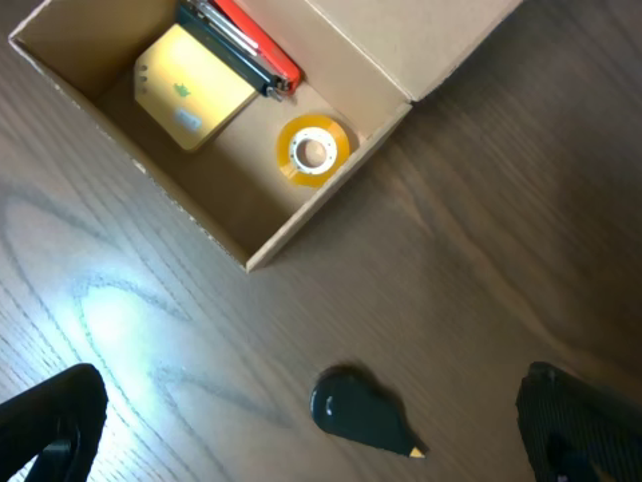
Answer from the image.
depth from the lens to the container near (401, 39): 0.246 m
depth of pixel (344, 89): 0.300 m
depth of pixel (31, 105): 0.331 m
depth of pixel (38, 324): 0.325 m
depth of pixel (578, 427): 0.073 m
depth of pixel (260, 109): 0.337 m
